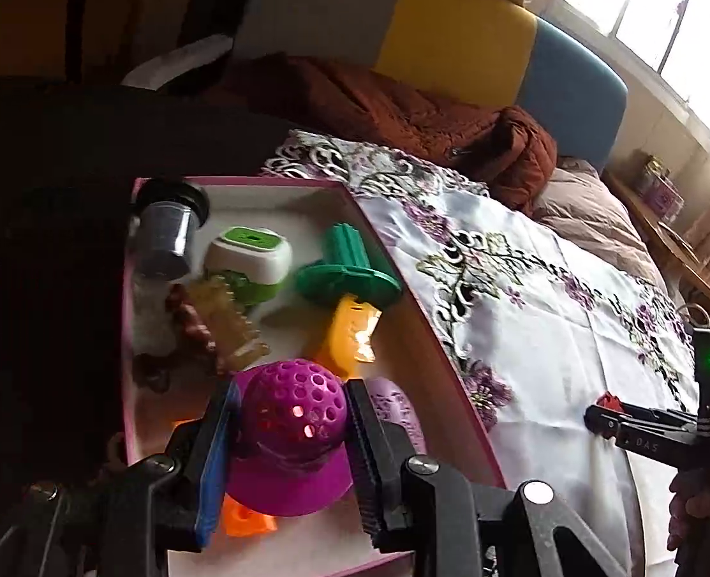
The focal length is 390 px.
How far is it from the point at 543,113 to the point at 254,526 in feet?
3.703

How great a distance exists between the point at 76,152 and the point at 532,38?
1.079 m

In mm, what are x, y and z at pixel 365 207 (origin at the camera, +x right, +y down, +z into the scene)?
(12, -81, 393)

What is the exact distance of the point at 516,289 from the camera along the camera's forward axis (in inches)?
15.62

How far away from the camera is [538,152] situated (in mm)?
754

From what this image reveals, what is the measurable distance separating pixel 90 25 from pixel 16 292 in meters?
1.100

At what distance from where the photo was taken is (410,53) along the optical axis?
865 millimetres

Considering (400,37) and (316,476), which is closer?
(316,476)

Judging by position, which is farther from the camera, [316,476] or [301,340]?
[301,340]

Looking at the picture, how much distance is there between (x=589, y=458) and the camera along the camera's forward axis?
0.275 metres

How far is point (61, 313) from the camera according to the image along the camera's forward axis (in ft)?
0.665

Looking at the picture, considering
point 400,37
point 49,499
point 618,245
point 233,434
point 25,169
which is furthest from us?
point 400,37

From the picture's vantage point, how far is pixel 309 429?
0.098 metres

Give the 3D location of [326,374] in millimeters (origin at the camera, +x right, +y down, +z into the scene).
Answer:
(-8, 25, 111)

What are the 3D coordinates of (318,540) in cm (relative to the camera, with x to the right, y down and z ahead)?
(-1.3, 12.8, 16.9)

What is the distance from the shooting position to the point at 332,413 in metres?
0.104

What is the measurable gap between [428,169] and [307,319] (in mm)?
319

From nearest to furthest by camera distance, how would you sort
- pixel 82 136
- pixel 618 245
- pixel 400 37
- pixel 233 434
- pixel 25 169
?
pixel 233 434 < pixel 25 169 < pixel 82 136 < pixel 618 245 < pixel 400 37

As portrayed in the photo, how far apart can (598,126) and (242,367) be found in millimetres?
1207

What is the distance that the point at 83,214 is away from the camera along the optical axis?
0.266 m

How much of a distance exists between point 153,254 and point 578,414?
0.370 metres

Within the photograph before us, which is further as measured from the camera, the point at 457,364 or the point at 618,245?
the point at 618,245

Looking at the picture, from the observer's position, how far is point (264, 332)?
0.249m
